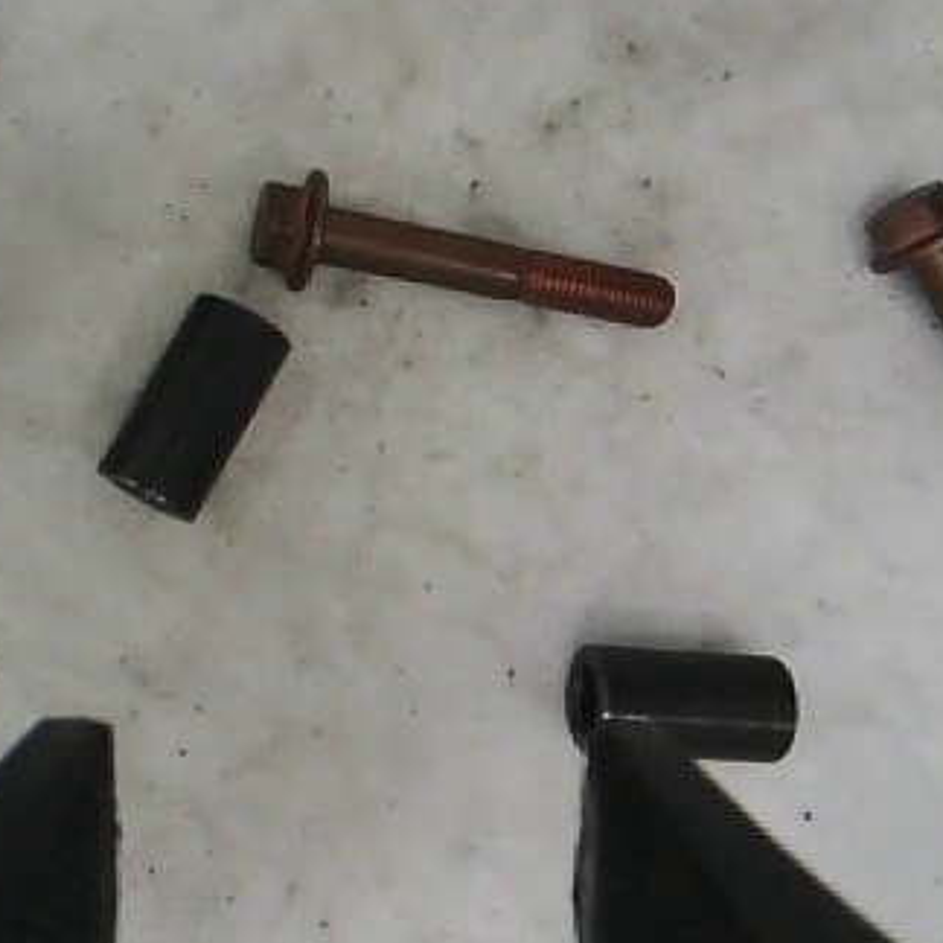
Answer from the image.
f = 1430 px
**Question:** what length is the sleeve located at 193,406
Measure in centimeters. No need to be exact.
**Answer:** 3

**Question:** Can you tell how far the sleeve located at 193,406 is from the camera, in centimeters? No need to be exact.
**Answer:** 22

